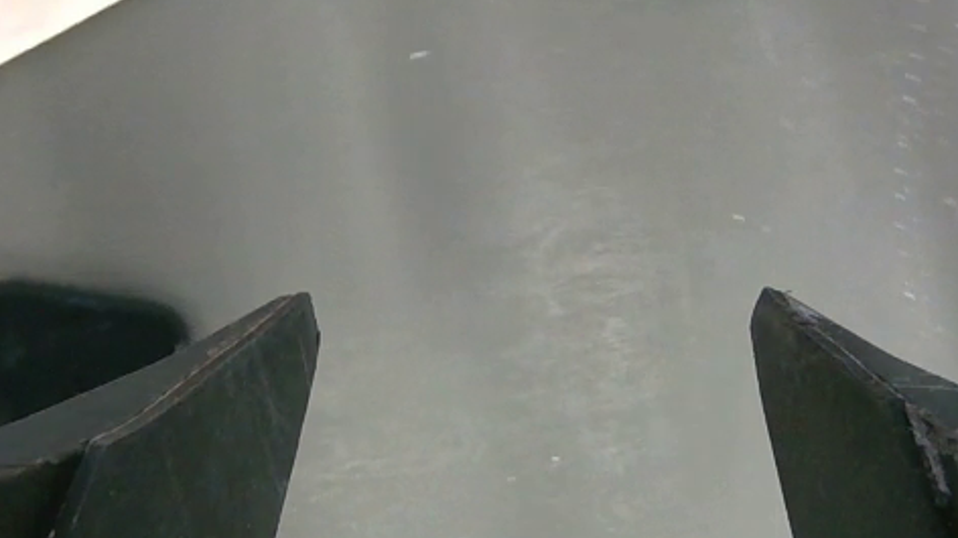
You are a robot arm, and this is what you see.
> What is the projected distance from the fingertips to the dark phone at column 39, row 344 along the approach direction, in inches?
2.4 in.
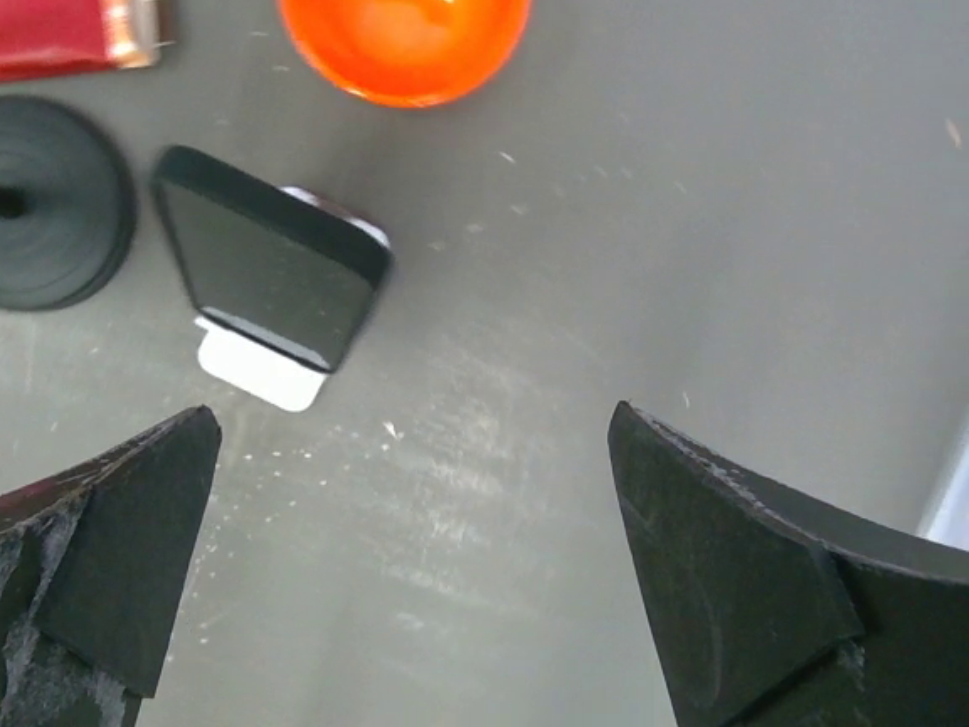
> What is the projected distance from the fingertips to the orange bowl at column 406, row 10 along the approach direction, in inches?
9.8 in.
